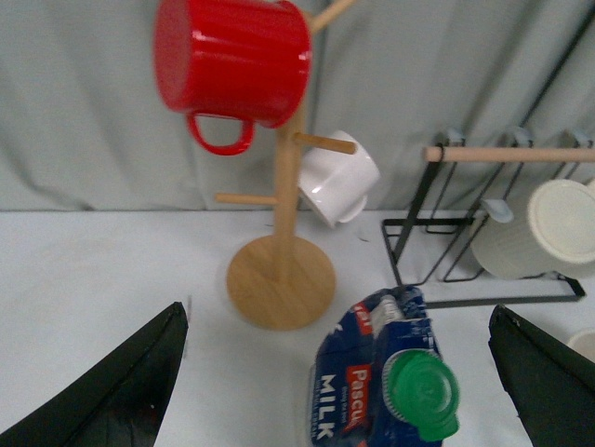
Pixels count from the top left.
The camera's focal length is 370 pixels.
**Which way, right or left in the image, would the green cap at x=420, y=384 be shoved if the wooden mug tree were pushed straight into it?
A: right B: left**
A: right

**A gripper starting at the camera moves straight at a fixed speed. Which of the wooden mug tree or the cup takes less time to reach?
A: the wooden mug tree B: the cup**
B: the cup

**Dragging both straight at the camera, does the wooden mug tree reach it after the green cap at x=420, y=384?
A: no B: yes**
B: yes

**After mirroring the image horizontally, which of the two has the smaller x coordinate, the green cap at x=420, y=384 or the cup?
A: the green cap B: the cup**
A: the green cap

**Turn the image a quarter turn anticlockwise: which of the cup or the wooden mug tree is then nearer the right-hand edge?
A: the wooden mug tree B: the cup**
A: the wooden mug tree

